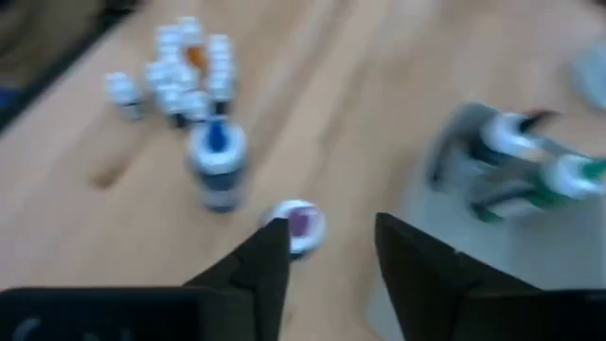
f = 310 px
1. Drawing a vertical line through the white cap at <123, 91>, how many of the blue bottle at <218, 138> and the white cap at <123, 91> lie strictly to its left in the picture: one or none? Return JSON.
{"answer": "none"}
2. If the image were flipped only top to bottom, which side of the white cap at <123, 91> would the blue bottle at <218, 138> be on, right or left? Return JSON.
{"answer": "right"}
